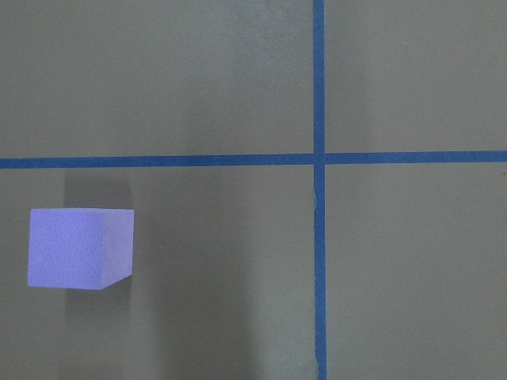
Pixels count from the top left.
[request] The purple block width, in mm? Number only.
[reply] 82
